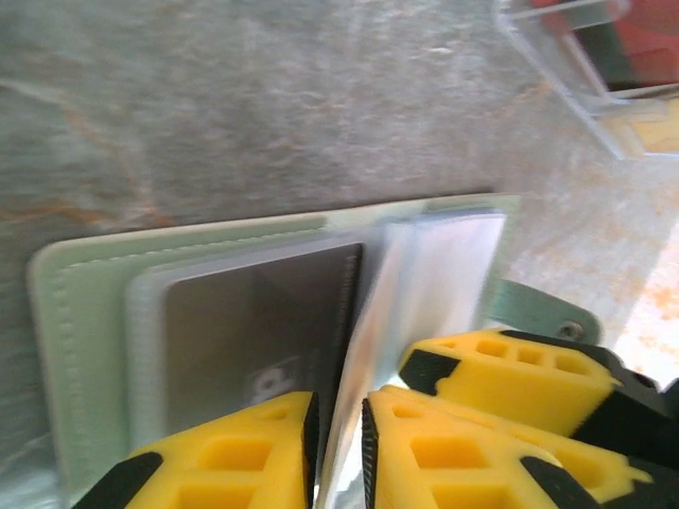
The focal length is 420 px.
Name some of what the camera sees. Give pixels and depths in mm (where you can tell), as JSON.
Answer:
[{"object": "dark card", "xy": [256, 330], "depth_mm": 97}, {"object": "raised clear sleeve leaf", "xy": [446, 266]}]

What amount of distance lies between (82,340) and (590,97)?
21.2 cm

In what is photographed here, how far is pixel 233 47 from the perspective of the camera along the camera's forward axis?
7.4 cm

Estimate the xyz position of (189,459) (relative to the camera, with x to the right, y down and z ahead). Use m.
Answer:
(-0.022, 0.031, 0.062)

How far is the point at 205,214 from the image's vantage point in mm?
82

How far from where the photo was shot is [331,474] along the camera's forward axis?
0.464 ft

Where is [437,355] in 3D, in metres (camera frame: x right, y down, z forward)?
(0.035, 0.034, 0.139)

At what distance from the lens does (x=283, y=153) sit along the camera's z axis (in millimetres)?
89

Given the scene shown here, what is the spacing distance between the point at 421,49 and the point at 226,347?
0.287 feet

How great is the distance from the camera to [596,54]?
0.15 metres

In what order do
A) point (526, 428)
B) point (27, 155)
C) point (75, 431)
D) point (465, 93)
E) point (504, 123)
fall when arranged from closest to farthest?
point (27, 155) < point (75, 431) < point (526, 428) < point (465, 93) < point (504, 123)

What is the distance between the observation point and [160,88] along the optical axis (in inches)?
2.68

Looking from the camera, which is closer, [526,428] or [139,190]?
[139,190]

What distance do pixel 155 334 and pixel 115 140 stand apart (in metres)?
0.04

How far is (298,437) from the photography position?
2.71 inches

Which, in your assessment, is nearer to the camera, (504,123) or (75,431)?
(75,431)

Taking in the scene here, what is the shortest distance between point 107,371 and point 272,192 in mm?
48

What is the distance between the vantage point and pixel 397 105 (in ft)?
0.35
